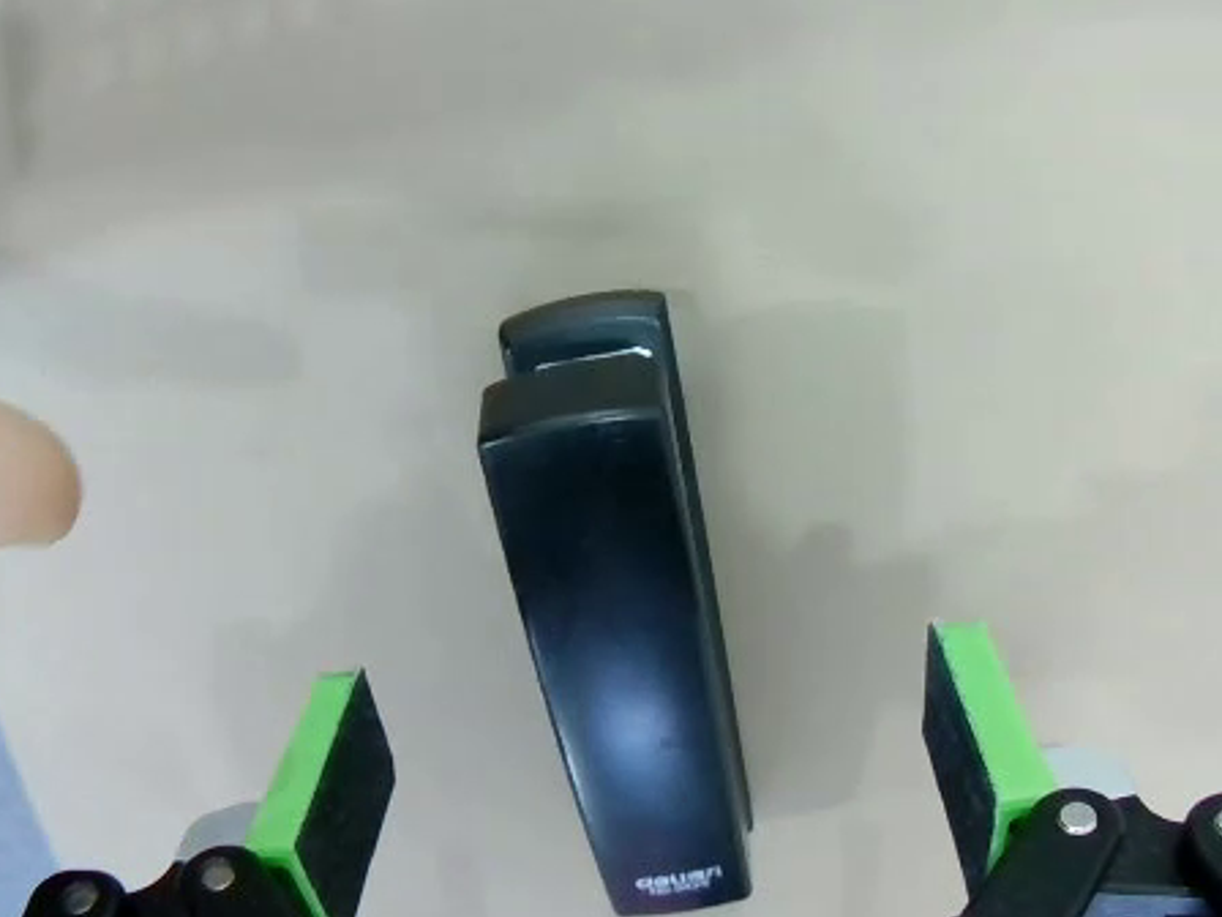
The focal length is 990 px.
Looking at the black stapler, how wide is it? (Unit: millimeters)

29

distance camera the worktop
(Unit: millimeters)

183

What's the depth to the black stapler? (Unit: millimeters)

144

